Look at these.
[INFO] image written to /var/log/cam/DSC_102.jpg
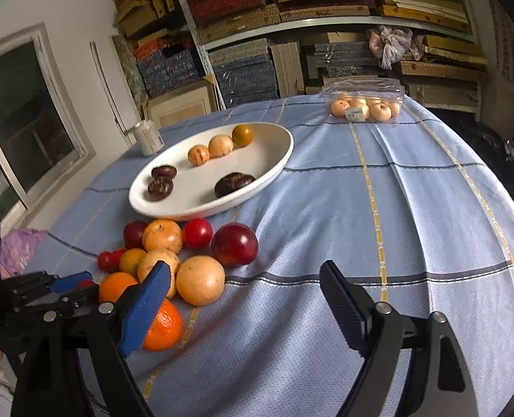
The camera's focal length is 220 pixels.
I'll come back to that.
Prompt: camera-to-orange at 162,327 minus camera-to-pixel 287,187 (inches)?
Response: approximately -5.3 inches

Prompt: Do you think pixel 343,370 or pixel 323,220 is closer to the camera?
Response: pixel 343,370

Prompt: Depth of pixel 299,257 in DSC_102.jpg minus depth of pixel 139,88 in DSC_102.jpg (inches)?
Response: approximately -46.6 inches

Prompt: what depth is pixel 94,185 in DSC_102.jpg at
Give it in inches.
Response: approximately 18.0 inches

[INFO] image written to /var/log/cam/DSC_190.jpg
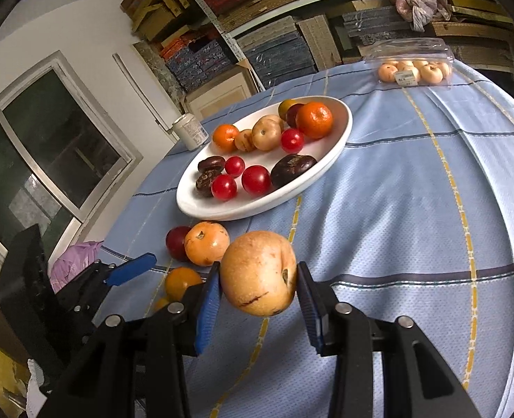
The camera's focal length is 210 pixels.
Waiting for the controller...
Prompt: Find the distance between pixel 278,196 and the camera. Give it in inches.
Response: approximately 6.8 inches

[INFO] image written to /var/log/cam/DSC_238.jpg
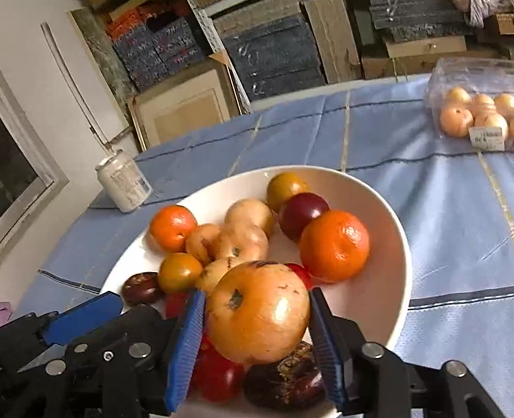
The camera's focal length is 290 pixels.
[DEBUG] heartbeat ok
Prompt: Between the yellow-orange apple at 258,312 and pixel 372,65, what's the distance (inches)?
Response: approximately 47.3 inches

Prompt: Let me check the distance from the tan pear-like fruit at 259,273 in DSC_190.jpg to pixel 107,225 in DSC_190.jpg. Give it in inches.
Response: approximately 52.8 inches

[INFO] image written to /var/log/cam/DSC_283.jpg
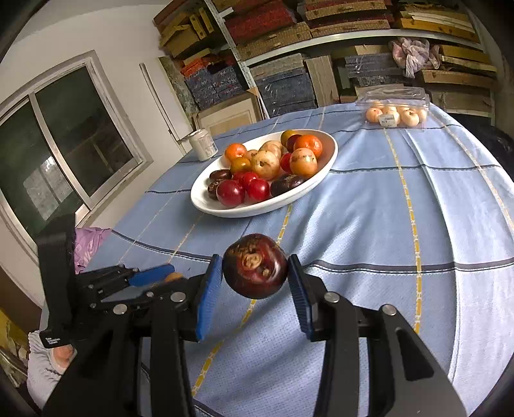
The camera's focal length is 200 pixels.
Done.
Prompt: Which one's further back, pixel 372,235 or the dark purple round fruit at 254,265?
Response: pixel 372,235

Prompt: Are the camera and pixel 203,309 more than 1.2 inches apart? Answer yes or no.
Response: yes

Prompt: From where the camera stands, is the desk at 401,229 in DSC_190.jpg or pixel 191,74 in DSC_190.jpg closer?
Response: the desk at 401,229 in DSC_190.jpg

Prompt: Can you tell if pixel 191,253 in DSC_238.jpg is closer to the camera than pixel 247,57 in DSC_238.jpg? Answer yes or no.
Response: yes

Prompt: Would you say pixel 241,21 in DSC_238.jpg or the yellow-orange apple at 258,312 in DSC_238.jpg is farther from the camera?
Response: pixel 241,21 in DSC_238.jpg

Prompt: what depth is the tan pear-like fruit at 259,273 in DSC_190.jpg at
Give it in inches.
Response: approximately 3.8 inches

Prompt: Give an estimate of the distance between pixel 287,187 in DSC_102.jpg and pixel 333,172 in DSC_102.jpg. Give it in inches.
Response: approximately 2.6 inches

